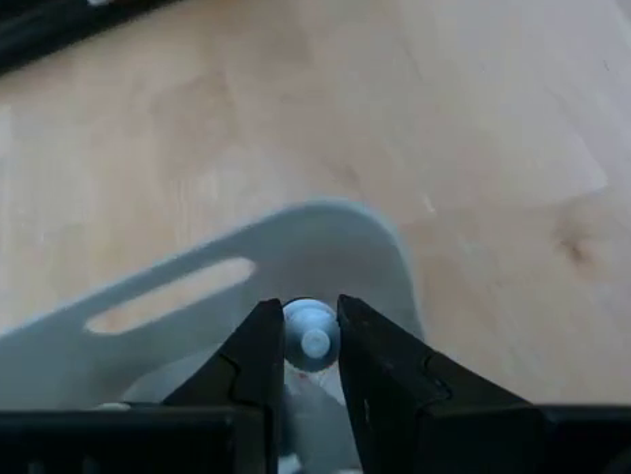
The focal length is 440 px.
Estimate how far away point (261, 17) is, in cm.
25.5
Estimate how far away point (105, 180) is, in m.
0.240
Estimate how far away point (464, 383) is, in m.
0.063
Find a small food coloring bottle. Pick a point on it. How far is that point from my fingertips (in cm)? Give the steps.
Where the fingertips would meet: at (305, 311), depth ≈ 11.0 cm
Small food coloring bottle: at (309, 331), depth ≈ 9.0 cm
Ahead = object depth - fingertip depth = 9.0 - 11.0 = -2.0 cm
Right of the fingertips ≈ -0.1 cm
Down from the fingertips ≈ 0.1 cm
Straight-line distance = √(ahead² + right² + down²) = √((-2.0)² + (-0.1)² + 0.1²) = 2.0 cm
